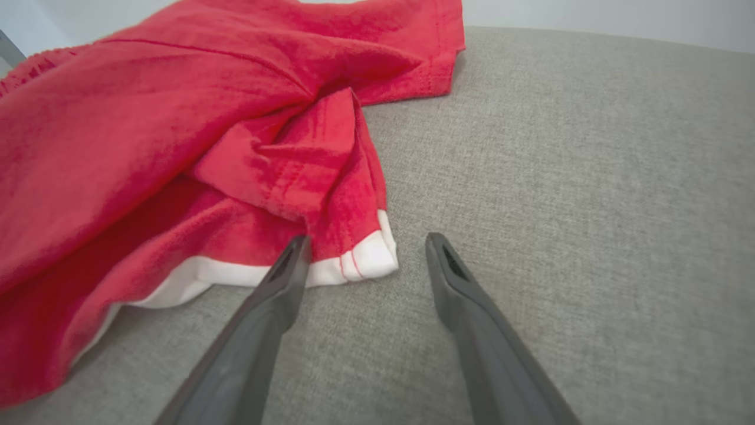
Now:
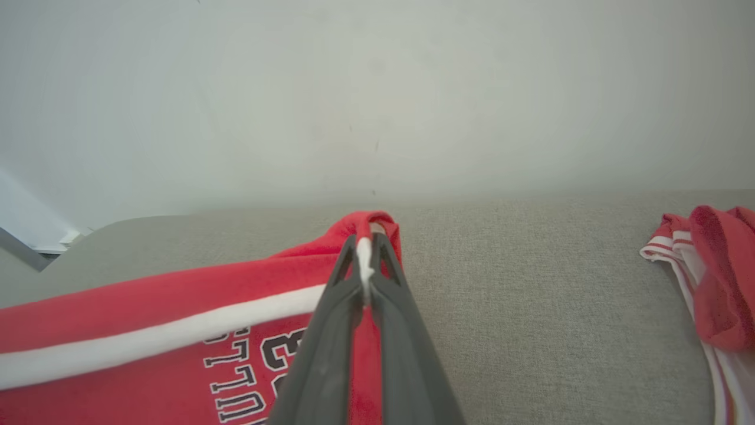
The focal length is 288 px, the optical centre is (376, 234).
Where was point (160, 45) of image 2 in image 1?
out of view
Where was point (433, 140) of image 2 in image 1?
out of view
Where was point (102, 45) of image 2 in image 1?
out of view
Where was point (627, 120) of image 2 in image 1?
out of view
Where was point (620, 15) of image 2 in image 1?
out of view
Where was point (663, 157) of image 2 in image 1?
out of view
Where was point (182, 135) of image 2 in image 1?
out of view
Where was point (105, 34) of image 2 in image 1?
out of view
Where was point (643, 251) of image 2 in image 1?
out of view
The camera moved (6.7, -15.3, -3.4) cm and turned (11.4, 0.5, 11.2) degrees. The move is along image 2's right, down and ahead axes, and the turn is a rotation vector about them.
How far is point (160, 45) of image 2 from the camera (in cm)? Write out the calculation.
Match in image 1: out of view, so can't triangulate
Depth ~ 41.3 cm
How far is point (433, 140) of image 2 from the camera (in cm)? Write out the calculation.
Match in image 1: out of view, so can't triangulate
Depth ~ 41.7 cm
